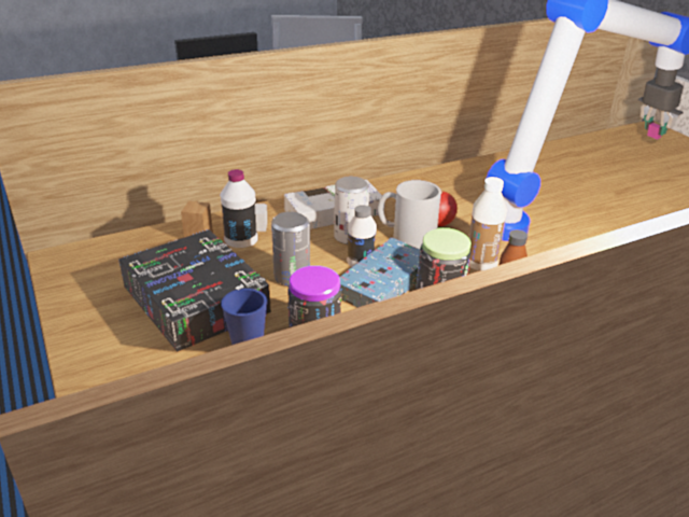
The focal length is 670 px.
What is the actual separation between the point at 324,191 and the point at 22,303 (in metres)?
1.76

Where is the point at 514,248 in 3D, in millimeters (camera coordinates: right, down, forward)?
(276, -17, 1075)

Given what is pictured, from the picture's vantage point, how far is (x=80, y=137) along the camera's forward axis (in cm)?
138.0

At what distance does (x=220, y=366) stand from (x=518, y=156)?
3.092 ft

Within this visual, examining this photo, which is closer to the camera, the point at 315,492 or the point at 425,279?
the point at 315,492

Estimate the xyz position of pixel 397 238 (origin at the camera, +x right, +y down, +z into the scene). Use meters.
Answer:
(0.105, -0.039, 1.308)

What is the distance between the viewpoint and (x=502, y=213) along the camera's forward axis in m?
1.19

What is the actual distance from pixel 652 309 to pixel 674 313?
47 millimetres

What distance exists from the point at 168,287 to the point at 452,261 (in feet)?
1.54

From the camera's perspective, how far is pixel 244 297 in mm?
1046

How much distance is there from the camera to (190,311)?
1036 millimetres

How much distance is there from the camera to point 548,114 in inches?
48.58

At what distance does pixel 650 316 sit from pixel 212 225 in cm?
90.0

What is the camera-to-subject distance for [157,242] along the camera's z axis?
1312 mm

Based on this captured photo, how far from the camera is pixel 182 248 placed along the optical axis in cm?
118.6

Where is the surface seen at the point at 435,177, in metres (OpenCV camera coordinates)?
(0.216, -0.193, 1.575)

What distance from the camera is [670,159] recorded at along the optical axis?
168.4cm

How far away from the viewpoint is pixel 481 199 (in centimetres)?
119.2

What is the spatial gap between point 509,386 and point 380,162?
1.17 meters
